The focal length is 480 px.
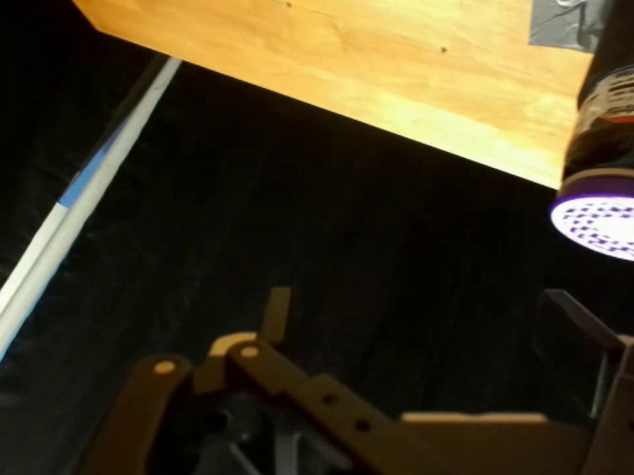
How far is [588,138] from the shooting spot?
228 mm

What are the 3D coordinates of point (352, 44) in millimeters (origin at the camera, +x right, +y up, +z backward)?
(32, 169, -423)

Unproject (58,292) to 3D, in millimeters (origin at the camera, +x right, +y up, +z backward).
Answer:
(-427, -91, -809)

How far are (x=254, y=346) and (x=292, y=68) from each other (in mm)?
443

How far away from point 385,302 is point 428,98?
357mm

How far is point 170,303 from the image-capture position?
0.766 metres

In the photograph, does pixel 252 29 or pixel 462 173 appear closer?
pixel 252 29

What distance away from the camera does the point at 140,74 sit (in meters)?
0.852

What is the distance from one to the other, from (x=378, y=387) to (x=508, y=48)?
1.632 feet

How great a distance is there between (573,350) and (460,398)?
0.582 meters

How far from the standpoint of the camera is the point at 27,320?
31.58 inches

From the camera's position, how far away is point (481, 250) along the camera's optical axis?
725 mm

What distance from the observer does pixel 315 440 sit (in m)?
0.084

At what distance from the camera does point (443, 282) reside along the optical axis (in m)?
0.719

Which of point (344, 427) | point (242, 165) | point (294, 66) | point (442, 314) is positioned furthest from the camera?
point (242, 165)

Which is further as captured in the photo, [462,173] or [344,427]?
[462,173]

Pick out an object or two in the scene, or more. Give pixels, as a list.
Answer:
- rubber band (619,171)

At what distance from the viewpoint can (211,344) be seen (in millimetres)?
734
